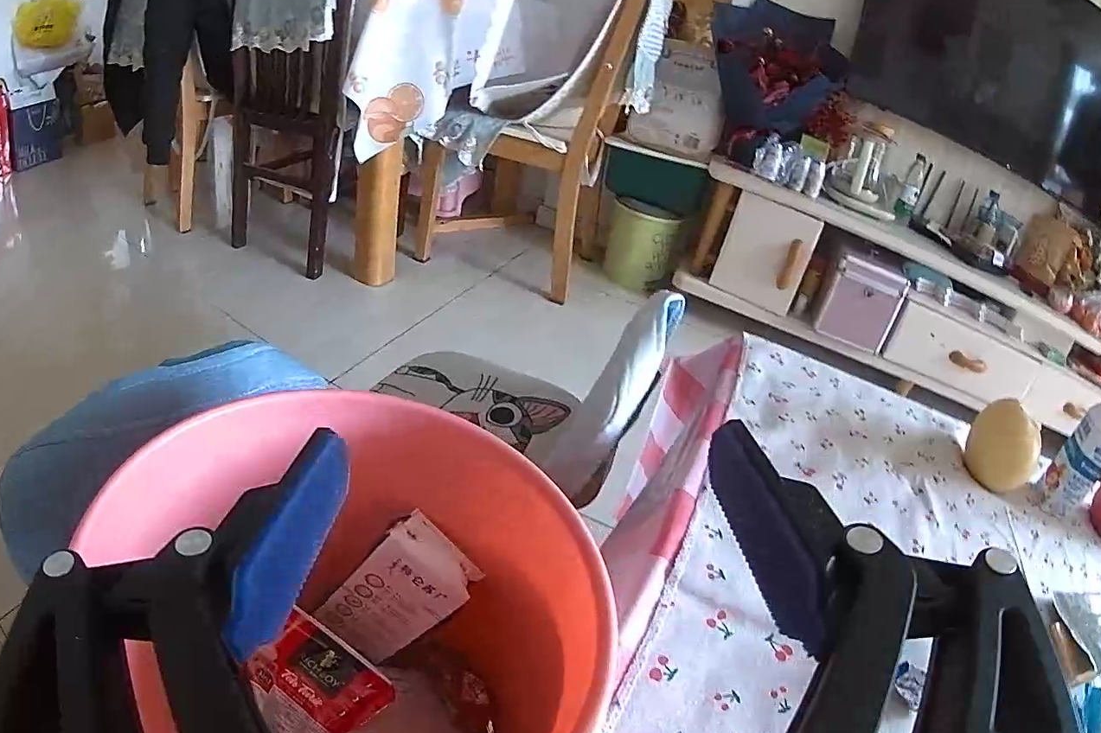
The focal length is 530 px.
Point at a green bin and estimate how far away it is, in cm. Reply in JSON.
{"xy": [644, 241], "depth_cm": 149.8}
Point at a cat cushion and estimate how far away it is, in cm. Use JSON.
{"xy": [484, 401], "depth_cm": 62.3}
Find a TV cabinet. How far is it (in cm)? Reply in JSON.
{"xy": [933, 337], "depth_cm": 113.9}
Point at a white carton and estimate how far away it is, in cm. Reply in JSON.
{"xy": [406, 583], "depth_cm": 24.2}
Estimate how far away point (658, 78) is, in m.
1.437
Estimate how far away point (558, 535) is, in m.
0.205
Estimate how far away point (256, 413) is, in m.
0.222
